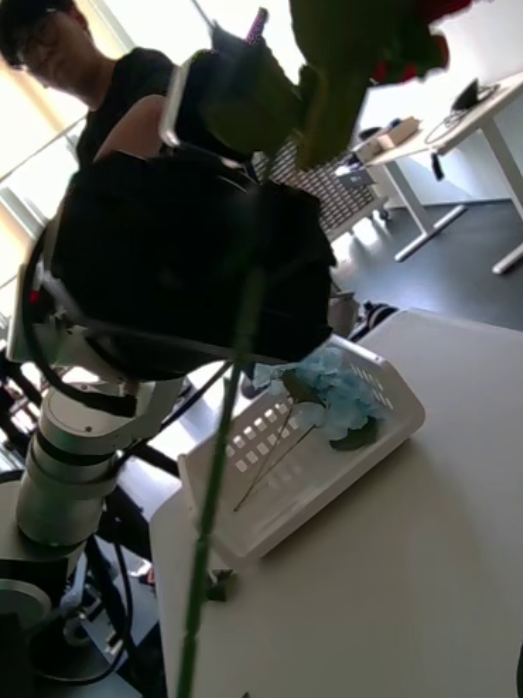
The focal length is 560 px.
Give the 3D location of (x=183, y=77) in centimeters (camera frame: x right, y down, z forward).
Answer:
(-3.4, -11.9, 24.4)

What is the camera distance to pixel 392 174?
11.715 ft

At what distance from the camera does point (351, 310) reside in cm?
227.4

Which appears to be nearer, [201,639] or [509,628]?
[509,628]

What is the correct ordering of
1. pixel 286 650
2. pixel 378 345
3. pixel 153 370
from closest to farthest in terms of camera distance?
pixel 153 370, pixel 286 650, pixel 378 345

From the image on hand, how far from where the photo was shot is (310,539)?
0.783 meters

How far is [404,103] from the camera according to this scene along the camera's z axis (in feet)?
11.467

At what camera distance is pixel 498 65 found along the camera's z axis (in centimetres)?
266.7

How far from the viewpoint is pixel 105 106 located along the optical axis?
129.5 cm

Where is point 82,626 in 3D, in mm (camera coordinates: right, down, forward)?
(-699, 1089, 2145)

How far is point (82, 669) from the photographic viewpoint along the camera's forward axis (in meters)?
2.206

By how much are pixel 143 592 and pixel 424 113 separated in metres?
3.034

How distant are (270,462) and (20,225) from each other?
409.9 centimetres

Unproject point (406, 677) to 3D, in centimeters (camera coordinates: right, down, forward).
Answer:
(14.0, 31.7, 52.7)

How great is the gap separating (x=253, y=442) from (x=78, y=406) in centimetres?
63.8

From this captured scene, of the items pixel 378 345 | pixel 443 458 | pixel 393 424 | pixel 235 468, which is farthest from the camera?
pixel 378 345

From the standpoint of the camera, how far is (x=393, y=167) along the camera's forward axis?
3.563 m

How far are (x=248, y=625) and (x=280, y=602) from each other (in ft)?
0.175

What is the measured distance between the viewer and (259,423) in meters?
1.027

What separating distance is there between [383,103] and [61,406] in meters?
3.797

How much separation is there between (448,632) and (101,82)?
1.289 m

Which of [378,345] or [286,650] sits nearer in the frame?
[286,650]

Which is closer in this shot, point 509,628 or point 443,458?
point 509,628
